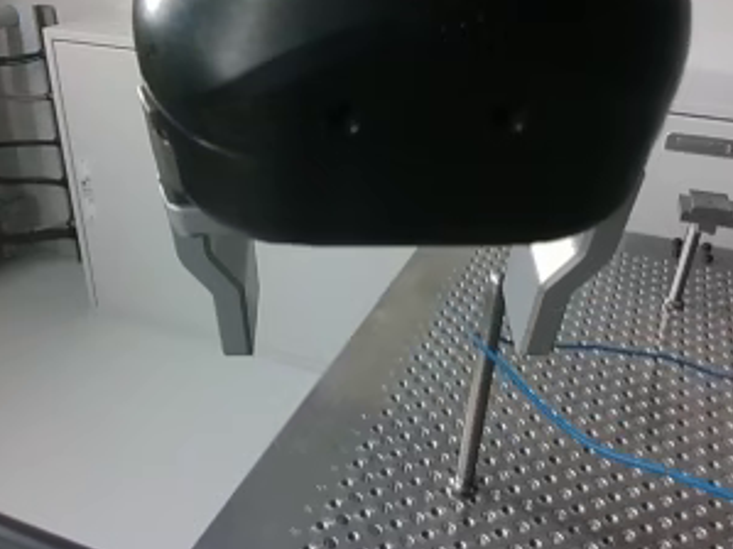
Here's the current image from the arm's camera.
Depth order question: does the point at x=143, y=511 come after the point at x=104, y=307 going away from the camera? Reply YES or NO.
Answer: NO.
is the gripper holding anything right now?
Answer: no, its jaws are open with nothing held between them.
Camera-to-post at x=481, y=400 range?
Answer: 0.44 metres.
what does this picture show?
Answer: a black gripper with two grey fingers hangs over the edge of a metal surface covered in small holes, with metal posts and a blue cable on it and a pale floor and white panels beyond.
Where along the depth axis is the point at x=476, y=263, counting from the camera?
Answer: 0.77 metres.
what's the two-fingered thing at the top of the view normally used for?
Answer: gripping and picking things up
